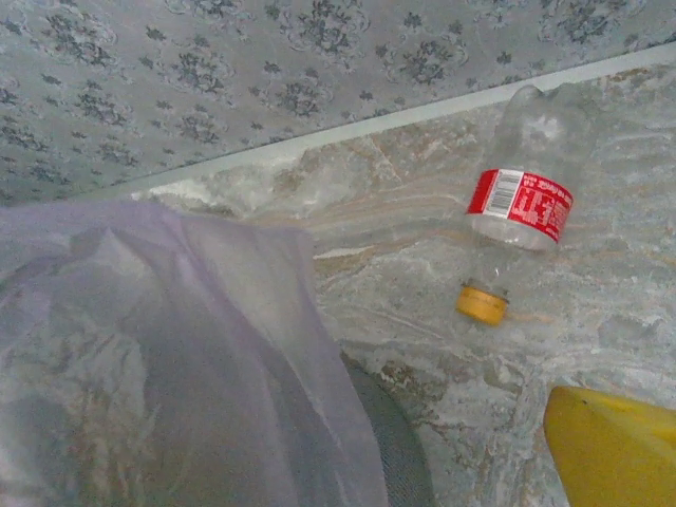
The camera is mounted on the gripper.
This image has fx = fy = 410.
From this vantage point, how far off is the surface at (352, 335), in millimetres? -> 334 mm, roughly.
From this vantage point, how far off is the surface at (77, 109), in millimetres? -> 378 mm, roughly.
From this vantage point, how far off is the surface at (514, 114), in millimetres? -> 272 mm, roughly.
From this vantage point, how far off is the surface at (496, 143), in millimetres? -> 279 mm, roughly.
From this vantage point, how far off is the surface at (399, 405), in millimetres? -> 306 mm, roughly.
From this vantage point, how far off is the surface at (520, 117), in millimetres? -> 267 mm, roughly.
